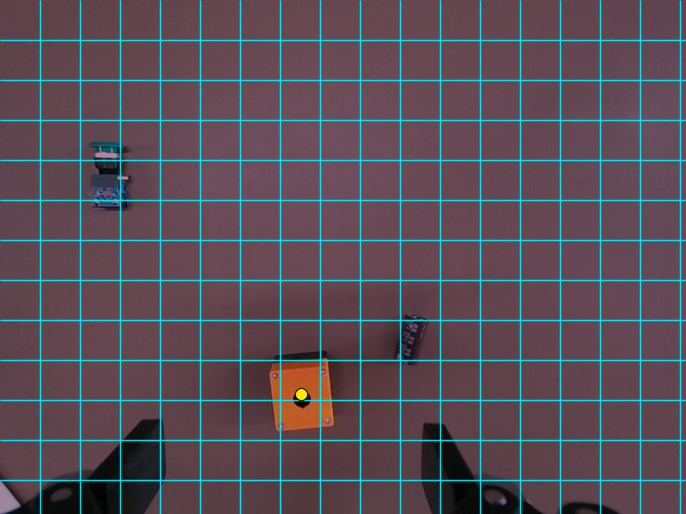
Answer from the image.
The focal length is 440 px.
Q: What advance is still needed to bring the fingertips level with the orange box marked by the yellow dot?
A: 37.2 cm
